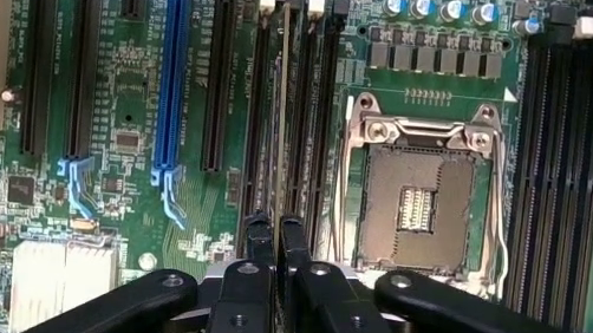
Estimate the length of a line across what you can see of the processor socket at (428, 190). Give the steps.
Physical size ≈ 6.3 cm
Endpoints: (363, 191), (503, 190)
Size in pixels = √((503 - 363)² + (191 - 190)²) = 140 px
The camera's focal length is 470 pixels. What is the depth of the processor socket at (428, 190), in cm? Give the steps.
Distance = focal length · physical size / size in pixels = 470 · 6.3 / 140 = 21.1 cm
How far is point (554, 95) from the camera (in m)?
0.206
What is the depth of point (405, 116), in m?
0.211
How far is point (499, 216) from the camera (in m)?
0.208
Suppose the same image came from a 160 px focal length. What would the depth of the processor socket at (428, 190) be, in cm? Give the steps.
Distance = focal length · physical size / size in pixels = 160 · 6.3 / 140 = 7.2 cm
